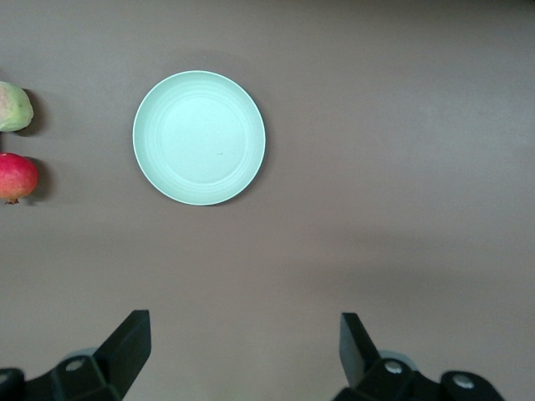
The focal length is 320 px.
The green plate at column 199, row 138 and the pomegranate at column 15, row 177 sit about 305 mm from each other.
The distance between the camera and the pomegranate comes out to 525 mm.
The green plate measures 227 mm across.
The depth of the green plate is 565 mm.
